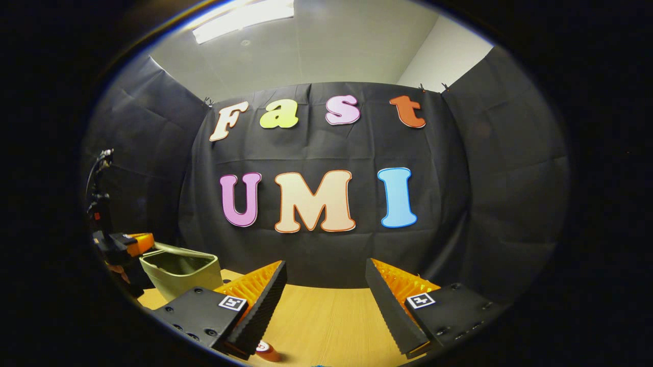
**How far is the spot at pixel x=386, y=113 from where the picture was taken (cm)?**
77.6cm

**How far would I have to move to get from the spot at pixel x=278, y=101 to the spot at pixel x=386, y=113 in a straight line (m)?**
0.650m

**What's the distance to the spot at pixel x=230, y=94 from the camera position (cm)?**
206.8cm

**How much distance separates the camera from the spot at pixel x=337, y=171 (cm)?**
72.5cm

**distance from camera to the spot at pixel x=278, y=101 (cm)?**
84.3cm

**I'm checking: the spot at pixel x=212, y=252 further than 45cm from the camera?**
Yes

